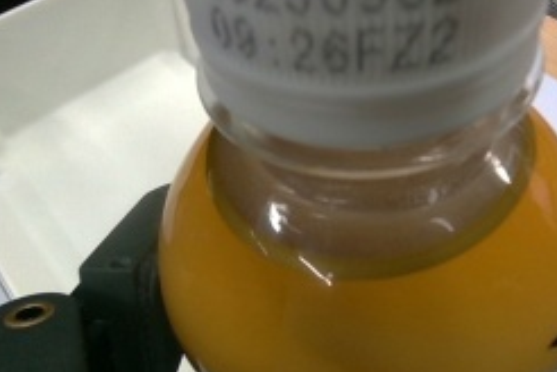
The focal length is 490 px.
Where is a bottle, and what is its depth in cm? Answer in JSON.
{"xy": [379, 250], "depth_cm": 6.5}
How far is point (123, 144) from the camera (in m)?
0.361
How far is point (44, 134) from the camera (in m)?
0.362
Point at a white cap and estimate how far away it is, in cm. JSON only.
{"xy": [365, 21], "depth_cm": 4.5}
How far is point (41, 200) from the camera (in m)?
0.333
